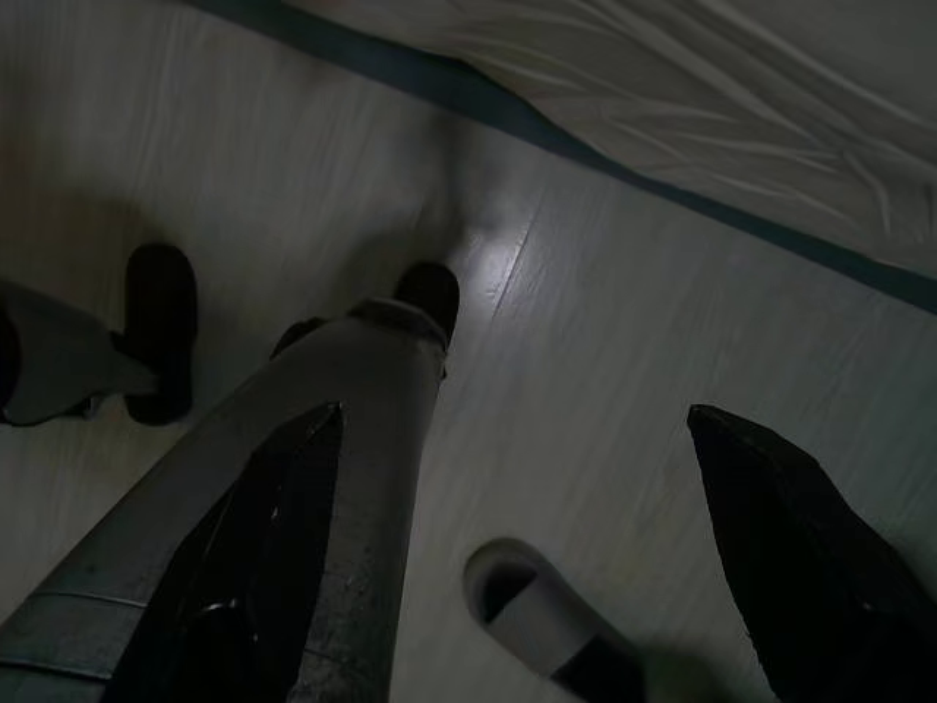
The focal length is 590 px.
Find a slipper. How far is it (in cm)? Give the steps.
Location: (536, 607)
Endpoints: (524, 664), (585, 601)
Size in the image = sqrt((585 - 524)^2 + (664 - 601)^2) = 88 px
Actual size: about 10.3 cm
Distance = focal length * actual size / size in the image = 590 * 10.3 / 88 = 69.1 cm
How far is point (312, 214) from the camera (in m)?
0.588
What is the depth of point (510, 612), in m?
0.665
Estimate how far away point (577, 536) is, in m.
0.671
